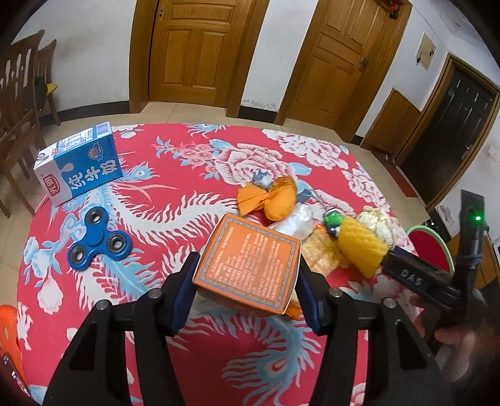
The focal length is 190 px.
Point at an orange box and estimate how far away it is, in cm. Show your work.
Location: (250, 262)
Edges: (205, 246), (296, 281)
Apparent span = √((296 - 205)² + (281 - 246)²) = 97 px
Actual span ≈ 4.9 cm
Depth = focal length × actual span / apparent span = 190 × 4.9 / 97 = 9.6 cm
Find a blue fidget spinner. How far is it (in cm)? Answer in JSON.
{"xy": [98, 242], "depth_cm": 13.6}
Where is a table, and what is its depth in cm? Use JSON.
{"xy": [194, 162], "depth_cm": 24.5}
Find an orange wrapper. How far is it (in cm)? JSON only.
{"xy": [272, 197], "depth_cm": 19.5}
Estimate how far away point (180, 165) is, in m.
0.237
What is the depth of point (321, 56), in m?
1.329
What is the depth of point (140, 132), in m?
0.269
